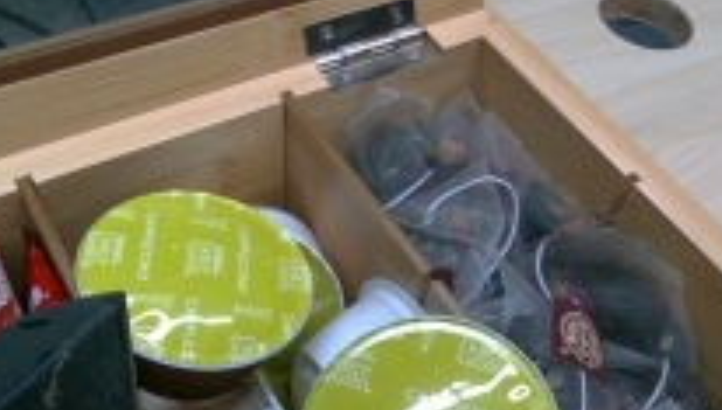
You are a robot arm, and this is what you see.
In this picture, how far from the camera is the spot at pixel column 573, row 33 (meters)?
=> 0.38m
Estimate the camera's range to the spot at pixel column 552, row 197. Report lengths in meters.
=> 0.22m
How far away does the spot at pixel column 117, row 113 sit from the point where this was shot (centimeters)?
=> 21cm
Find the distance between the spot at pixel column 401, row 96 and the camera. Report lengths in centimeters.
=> 23cm
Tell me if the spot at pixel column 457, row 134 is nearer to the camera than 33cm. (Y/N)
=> Y
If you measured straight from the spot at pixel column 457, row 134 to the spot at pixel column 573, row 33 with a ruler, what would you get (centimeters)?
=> 18cm
